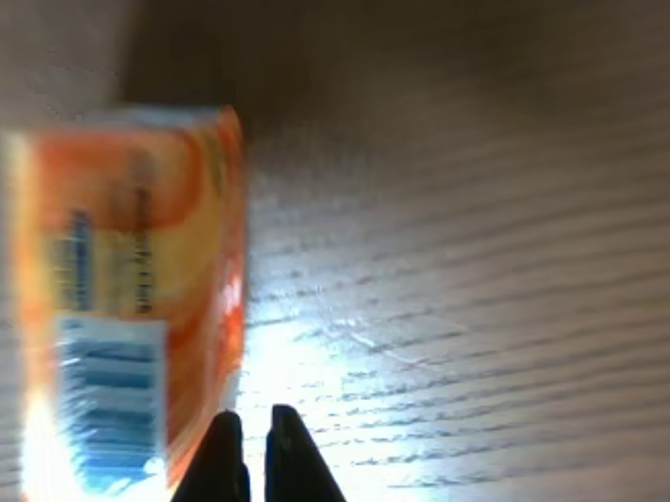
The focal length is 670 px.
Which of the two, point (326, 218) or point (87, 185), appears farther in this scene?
point (326, 218)

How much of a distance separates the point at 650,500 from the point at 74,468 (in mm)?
134

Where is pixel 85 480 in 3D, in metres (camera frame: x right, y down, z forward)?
(-0.037, 0.034, 0.095)

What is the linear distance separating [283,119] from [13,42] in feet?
0.190

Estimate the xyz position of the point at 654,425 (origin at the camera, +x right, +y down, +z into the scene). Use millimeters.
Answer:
(71, 39, 161)

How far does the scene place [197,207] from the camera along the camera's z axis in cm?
9.4

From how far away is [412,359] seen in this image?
152mm

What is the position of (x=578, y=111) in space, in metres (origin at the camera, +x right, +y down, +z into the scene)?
(0.048, -0.028, 0.140)

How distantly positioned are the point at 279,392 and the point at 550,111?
3.27 inches

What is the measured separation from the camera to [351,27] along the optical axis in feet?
0.433

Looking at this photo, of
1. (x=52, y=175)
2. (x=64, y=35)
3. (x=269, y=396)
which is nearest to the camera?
(x=52, y=175)

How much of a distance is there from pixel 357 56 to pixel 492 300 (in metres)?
0.060

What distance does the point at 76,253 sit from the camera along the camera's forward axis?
86mm

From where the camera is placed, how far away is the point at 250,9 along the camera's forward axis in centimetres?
12.9

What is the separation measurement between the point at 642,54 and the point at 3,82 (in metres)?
0.129

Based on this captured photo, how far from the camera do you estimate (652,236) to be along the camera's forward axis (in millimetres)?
148

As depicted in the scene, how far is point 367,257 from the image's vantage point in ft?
0.476

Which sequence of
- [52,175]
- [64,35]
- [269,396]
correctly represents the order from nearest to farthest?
[52,175], [64,35], [269,396]

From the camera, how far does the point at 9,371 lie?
5.77 inches

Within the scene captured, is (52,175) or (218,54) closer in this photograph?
(52,175)

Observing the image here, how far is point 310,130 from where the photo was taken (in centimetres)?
13.7

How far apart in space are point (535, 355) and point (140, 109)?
0.330 feet

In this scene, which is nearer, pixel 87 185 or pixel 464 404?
pixel 87 185
